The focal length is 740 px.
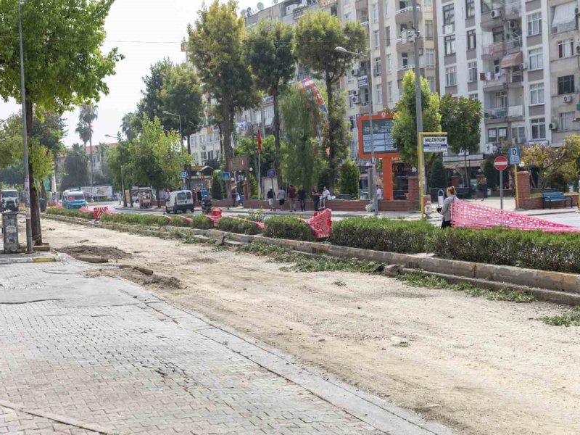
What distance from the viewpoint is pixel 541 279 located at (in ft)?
36.2

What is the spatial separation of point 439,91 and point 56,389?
205ft

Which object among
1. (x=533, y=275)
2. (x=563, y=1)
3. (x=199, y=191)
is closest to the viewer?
(x=533, y=275)

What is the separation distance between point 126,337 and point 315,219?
36.6 ft

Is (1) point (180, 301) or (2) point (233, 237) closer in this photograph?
(1) point (180, 301)

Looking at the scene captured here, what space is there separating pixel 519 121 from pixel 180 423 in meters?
56.3

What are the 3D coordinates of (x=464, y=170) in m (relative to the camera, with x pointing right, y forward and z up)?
(14.93, 63.36, 4.01)

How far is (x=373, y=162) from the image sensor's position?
4123 cm

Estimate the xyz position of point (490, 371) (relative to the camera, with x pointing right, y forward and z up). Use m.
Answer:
(1.88, 6.94, -1.45)

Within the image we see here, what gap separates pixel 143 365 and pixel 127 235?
26168 millimetres

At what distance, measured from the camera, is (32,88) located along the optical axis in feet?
73.7

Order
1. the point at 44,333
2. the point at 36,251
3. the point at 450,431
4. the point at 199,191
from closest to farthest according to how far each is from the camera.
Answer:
the point at 450,431
the point at 44,333
the point at 36,251
the point at 199,191

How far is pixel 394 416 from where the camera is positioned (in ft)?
18.5

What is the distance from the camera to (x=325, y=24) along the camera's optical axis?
51401 millimetres

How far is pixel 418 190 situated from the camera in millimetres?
41124

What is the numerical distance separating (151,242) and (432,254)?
1527 centimetres

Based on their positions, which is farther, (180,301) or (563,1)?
(563,1)

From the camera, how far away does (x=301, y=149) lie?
174 ft

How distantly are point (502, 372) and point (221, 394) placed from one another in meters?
2.63

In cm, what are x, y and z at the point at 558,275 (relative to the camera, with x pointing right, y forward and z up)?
(389, 1069, -85)

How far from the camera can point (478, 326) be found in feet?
30.2

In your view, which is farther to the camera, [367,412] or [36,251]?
[36,251]

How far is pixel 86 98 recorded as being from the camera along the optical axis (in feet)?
77.0
